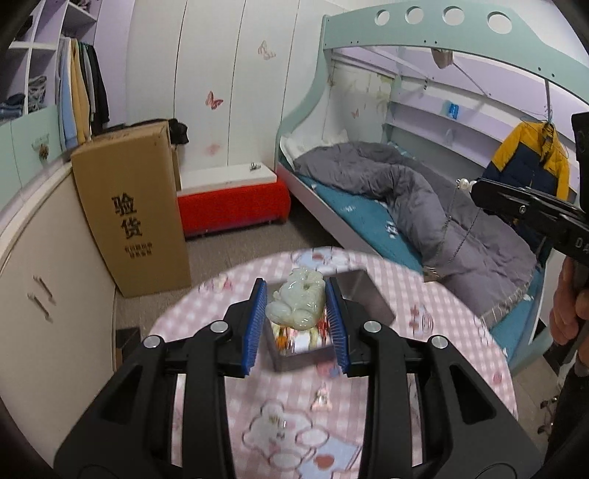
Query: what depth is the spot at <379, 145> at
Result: Approx. 65.1 inches
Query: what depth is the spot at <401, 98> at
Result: Approx. 69.7 inches
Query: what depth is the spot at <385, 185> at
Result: Approx. 46.7 inches
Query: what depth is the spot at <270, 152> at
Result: Approx. 66.3 inches
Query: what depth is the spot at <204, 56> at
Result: Approx. 41.7 inches
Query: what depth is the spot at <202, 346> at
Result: Approx. 2.6 inches
